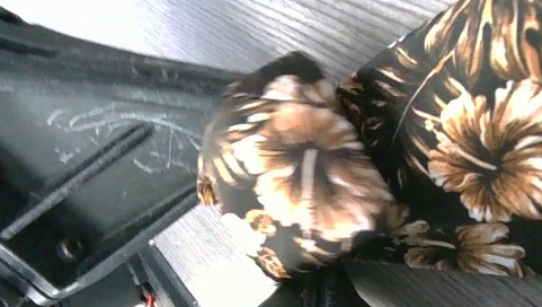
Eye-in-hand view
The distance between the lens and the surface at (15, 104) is 124 mm.
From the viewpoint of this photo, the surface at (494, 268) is 80 mm away.
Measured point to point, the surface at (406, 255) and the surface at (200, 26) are 108 mm apart.
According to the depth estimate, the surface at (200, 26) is 170 mm from the camera.
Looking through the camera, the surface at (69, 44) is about 137 mm away.
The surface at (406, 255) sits 100 mm from the camera.
